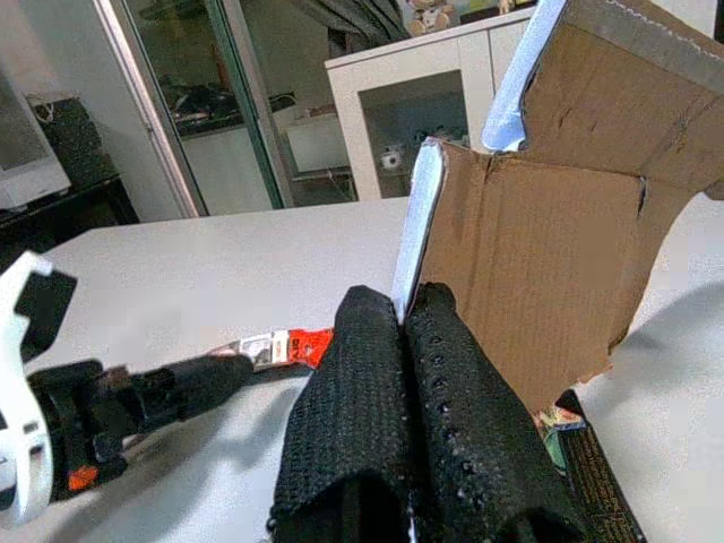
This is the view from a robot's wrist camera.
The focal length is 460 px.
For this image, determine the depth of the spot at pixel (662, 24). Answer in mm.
I'd estimate 136 mm.

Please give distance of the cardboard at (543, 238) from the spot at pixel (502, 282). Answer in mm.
Estimated: 25 mm.

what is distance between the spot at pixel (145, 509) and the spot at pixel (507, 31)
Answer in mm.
~888 mm

